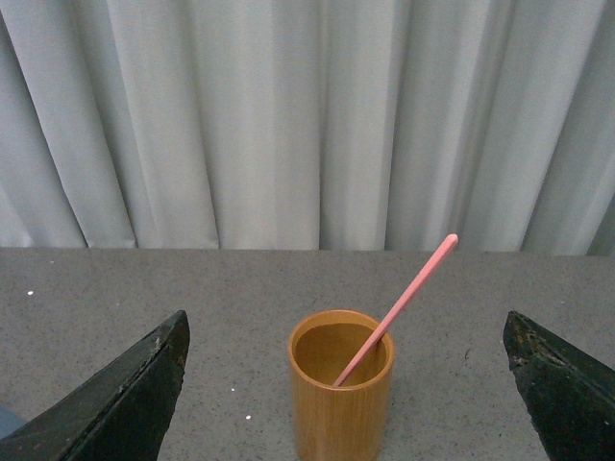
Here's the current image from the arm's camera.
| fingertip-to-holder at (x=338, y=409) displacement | Right: 1.4 cm, down: 17.9 cm and forward: 10.1 cm. |
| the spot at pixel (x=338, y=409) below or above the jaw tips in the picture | Below. |
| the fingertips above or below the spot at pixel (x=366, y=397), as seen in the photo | Above. |
